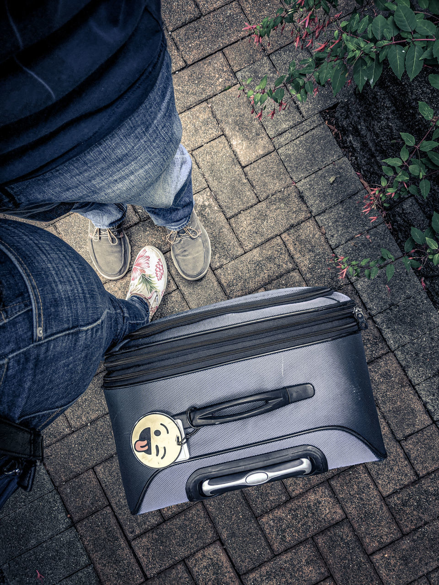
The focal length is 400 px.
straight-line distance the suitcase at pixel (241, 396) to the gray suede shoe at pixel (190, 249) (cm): 42.3
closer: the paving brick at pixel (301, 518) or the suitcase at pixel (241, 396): suitcase
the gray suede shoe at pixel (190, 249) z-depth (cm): 99.1
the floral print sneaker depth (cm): 98.0
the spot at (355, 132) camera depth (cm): 98.7
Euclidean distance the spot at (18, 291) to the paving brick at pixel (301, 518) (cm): 82.9
